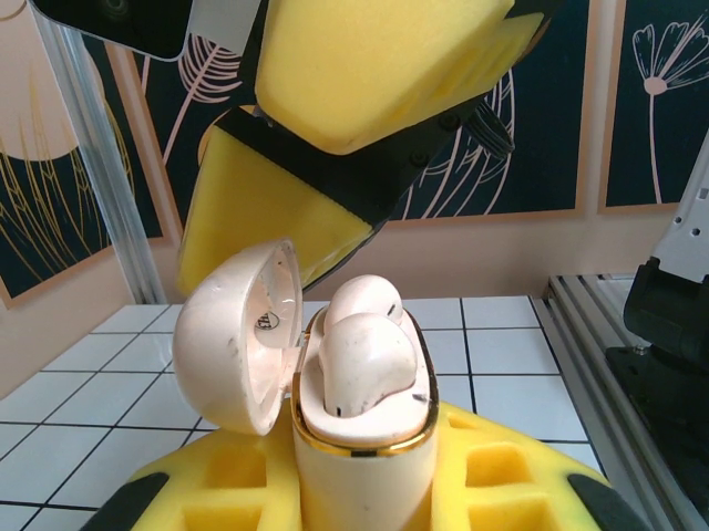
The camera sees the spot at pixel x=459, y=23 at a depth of 6.1 cm.
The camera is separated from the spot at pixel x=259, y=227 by 11.3 cm.
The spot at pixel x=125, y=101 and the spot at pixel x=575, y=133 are 69.9 cm apart.
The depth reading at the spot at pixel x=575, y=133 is 62.1 cm.
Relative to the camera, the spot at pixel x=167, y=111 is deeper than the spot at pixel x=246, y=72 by 57.1 cm.
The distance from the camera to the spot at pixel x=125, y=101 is 70.9 cm.
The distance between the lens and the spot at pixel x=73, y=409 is 53.3 cm.
